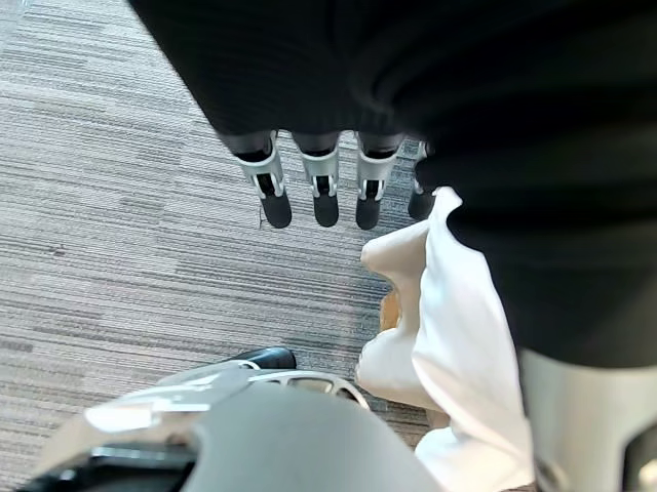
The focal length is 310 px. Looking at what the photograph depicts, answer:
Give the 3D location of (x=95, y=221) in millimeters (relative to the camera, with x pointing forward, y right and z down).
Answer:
(600, -465, -65)

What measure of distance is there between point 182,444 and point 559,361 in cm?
13.4

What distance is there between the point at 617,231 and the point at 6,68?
105.8 cm

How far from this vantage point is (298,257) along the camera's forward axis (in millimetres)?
622

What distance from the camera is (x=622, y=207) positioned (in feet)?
0.203

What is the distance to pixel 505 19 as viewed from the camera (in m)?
0.047

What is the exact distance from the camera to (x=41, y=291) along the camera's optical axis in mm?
570

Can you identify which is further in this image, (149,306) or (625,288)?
(149,306)

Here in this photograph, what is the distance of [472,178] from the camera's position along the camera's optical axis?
0.065m

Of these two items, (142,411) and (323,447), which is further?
(142,411)

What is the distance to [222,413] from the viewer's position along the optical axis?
0.132m

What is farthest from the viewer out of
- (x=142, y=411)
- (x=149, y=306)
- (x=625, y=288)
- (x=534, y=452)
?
(x=149, y=306)

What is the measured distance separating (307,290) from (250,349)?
0.148 m

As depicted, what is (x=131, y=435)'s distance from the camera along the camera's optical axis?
0.451ft

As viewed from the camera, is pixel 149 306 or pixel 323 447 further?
pixel 149 306

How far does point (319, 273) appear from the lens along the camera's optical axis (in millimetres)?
619

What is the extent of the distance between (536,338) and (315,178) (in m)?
0.126

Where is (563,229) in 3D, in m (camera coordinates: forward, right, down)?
(0.066, 0.048, -0.006)

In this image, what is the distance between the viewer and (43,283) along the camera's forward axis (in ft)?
1.881

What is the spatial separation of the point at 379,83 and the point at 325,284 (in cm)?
56.1

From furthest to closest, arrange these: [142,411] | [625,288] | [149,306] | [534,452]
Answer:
[149,306] → [142,411] → [534,452] → [625,288]

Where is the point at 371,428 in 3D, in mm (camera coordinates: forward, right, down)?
(130, 14, 73)

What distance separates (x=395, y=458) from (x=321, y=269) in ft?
1.652
